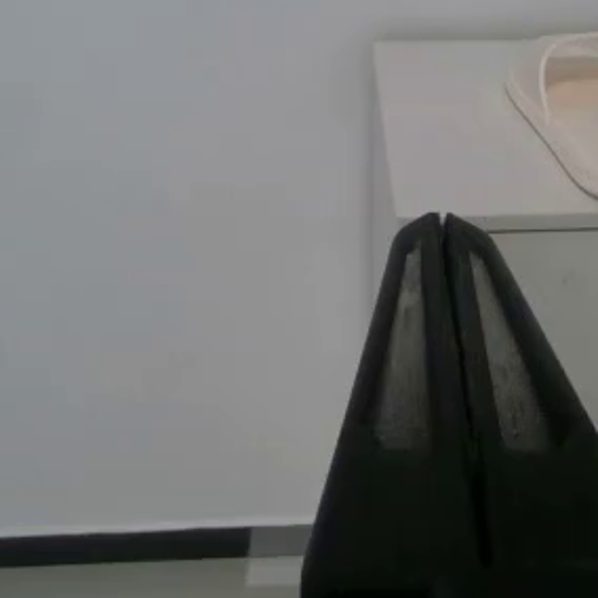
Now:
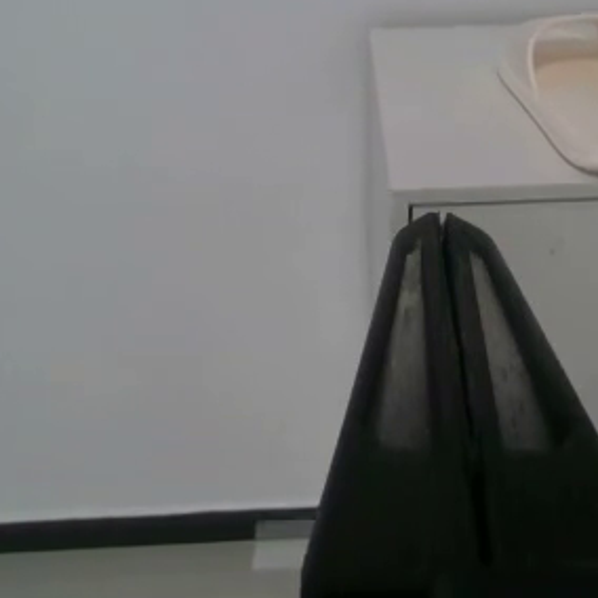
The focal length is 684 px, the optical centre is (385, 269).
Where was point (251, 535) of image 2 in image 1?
[245, 553]
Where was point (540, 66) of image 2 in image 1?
[551, 85]
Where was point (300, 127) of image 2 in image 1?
[301, 141]
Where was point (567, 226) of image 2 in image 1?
[580, 256]
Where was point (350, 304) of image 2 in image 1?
[350, 321]
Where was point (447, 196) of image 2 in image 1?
hidden
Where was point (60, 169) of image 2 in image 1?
[53, 181]
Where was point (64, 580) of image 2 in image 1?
[53, 596]
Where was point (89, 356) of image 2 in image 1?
[81, 371]
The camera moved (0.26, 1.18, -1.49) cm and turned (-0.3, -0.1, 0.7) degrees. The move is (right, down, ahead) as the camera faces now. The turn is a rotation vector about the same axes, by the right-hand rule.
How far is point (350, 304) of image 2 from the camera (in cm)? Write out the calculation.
Match in image 1: (350, 321)
Lens distortion: small
Without the rotation = (350, 321) rotated by (0.3, 0.1, -0.7) degrees = (352, 318)
Disparity in y = 318 - 304 = 14 px
Pixels from centre = 318 - 269 = 49 px
Depth = (focal length * move down - pixels from centre * move ahead) / disparity = (684 * 1.18 - 49 * (-1.49)) / 14 = (807.12 - (-73.01)) / 14 = 880.13 / 14 = 62.9 cm
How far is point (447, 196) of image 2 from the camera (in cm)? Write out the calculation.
Match in image 1: hidden, so can't triangulate
Estimated depth ≈ 29.6 cm
